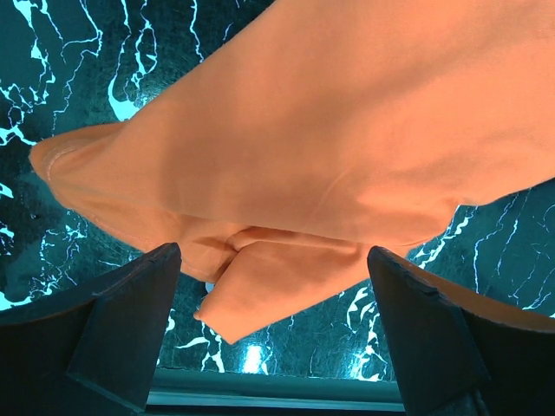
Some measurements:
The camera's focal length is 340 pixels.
Q1. Work out whether pixel (393, 95) or pixel (440, 254) is the more distant one. Return JSON.
A1. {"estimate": "pixel (440, 254)"}

Q2. how much further back is pixel (187, 288) compared to pixel (47, 120)
Measure in centimetres. Return JSON.
A2. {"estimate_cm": 4.3}

Q3. Would you say pixel (183, 128) sits under 30 centimeters away from the camera? Return JSON.
A3. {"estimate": true}

Q4. Does the gap between the lens and pixel (211, 294) exceed 30 centimeters? Return JSON.
A4. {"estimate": false}

Q5. Estimate the distance from the camera to pixel (176, 133). Measure in centimetres. Return JSON.
A5. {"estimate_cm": 15.7}

